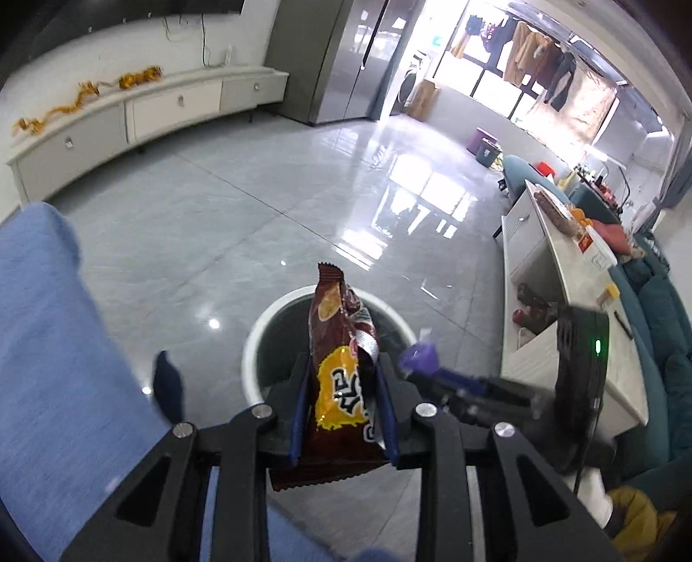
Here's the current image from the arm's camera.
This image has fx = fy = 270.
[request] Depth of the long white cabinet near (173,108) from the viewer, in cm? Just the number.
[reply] 91.2
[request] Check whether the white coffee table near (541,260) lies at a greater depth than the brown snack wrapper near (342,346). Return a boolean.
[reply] True
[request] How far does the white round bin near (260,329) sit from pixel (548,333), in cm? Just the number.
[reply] 67.1
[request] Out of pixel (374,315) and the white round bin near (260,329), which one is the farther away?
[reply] pixel (374,315)
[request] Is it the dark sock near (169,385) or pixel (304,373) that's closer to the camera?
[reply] pixel (304,373)
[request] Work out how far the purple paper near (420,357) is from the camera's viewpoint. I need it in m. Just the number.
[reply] 0.204
